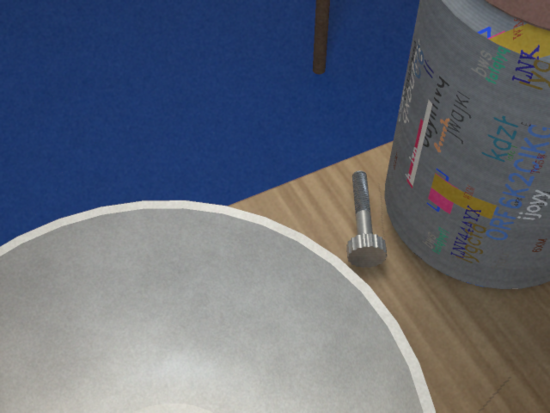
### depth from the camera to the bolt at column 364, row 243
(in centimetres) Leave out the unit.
24.9

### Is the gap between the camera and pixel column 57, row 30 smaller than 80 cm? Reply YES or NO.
NO

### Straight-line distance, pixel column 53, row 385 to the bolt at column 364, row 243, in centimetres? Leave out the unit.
11.4

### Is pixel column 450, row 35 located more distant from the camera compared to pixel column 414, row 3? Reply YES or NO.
NO

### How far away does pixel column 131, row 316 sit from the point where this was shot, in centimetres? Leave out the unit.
22.6

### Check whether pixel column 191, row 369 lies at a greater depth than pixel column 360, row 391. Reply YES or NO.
YES

